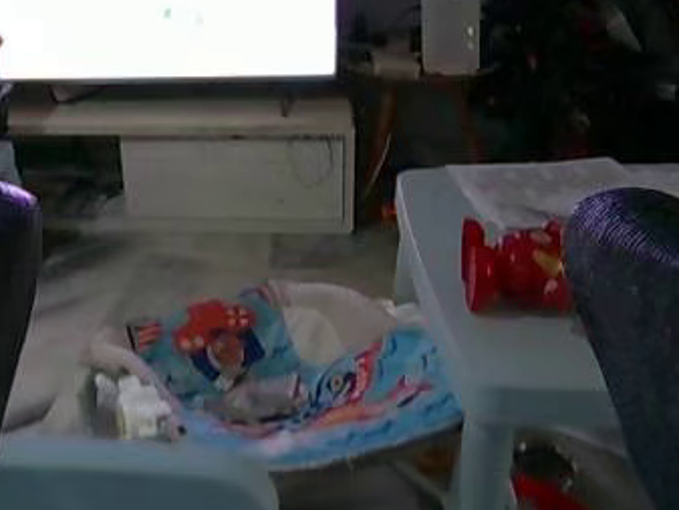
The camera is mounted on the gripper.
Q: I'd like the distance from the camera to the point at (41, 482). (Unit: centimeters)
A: 42.9 cm
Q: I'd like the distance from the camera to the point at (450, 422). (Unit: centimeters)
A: 85.9 cm
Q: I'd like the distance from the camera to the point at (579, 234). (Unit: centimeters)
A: 10.6 cm
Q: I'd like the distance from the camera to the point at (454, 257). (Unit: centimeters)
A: 98.9 cm
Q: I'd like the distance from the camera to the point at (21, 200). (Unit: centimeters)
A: 10.0 cm
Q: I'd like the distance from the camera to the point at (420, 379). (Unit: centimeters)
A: 102.4 cm
